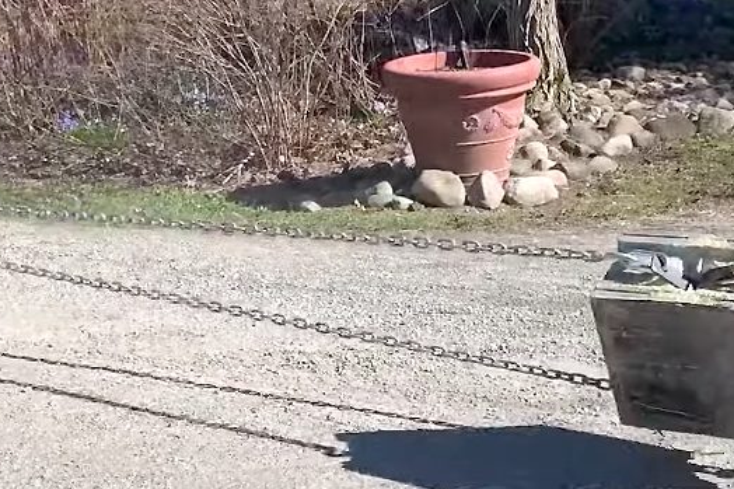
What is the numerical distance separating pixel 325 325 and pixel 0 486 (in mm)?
1464

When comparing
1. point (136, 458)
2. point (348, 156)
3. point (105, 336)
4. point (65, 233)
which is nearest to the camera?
point (136, 458)

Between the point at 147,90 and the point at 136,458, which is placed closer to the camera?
the point at 136,458

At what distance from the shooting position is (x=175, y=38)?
1036cm

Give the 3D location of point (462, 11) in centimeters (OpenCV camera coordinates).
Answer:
(64, -156, 1195)

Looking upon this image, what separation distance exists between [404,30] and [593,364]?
5.86 m

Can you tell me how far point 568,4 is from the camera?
12462 mm

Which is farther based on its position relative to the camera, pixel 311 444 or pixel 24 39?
pixel 24 39

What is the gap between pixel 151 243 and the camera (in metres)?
7.88

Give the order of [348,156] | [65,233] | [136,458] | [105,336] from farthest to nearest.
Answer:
[348,156]
[65,233]
[105,336]
[136,458]

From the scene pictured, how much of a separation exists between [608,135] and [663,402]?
583 cm

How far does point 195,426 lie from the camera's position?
5483 mm

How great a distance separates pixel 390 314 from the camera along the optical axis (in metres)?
6.66

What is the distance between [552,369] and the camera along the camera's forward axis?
5.98 metres

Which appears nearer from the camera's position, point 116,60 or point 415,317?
point 415,317

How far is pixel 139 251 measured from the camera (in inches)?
303

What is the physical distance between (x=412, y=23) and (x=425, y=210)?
2992mm

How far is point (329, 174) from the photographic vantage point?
9.99m

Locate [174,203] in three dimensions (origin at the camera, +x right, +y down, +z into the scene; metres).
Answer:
(-1.00, -0.21, 9.17)

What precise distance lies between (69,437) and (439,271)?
2339 mm

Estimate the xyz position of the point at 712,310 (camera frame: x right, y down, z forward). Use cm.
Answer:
(89, 17, 465)

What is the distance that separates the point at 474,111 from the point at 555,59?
2.44 m

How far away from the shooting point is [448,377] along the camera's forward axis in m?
5.92
